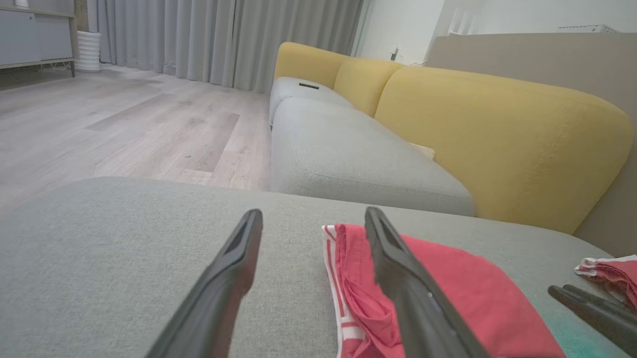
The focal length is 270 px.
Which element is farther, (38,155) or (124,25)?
(124,25)

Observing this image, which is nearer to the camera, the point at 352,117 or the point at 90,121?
the point at 352,117

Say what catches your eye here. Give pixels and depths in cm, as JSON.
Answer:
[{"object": "white ribbed pot", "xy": [88, 51], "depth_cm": 244.4}, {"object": "sofa", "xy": [355, 155], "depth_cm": 76.9}, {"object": "floor", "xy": [100, 122], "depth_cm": 148.3}]

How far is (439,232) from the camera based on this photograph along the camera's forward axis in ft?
1.398

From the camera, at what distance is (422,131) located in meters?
1.178

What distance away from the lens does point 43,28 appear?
5.899 feet

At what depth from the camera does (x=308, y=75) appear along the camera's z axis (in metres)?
2.788

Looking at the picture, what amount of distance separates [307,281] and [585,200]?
90.9 cm

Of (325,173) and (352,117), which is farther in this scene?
(352,117)

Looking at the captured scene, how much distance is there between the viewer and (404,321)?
0.069 meters

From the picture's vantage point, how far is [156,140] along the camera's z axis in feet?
4.688

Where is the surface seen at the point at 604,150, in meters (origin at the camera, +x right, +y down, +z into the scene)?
(0.741, -0.076, 0.670)

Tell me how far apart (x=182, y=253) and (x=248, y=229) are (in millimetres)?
218

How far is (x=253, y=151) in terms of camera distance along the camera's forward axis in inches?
63.41

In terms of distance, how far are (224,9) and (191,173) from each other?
2864 millimetres

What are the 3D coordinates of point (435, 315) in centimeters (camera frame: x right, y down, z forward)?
(2.7, 3.2, 6.1)

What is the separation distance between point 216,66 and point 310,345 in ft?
12.467

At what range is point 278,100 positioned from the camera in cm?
178.5
